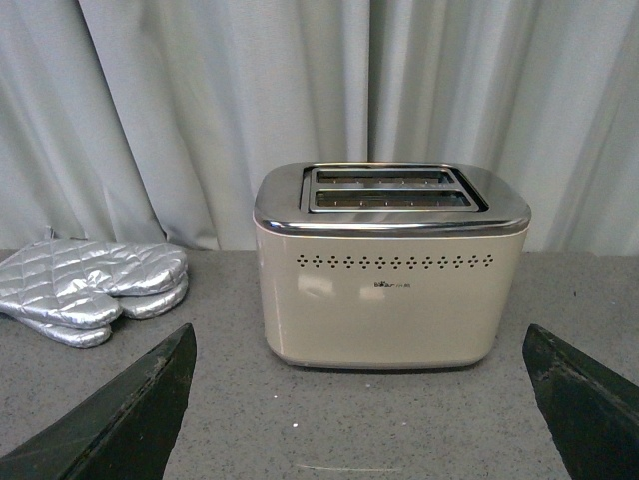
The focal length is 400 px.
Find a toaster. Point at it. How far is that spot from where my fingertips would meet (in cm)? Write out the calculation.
Where the fingertips would meet: pixel (351, 334), depth ≈ 10.0 cm
Toaster: pixel (386, 259), depth ≈ 33.3 cm
Forward = object depth − fingertip depth = 33.3 − 10.0 = 23.3 cm
Right of the fingertips ≈ 4.8 cm
Down from the fingertips ≈ -1.0 cm
Distance = √(forward² + right² + down²) = √(23.3² + 4.8² + (-1.0)²) = 23.8 cm
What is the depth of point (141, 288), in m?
0.485
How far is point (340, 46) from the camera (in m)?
0.490
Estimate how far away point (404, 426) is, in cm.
36.3
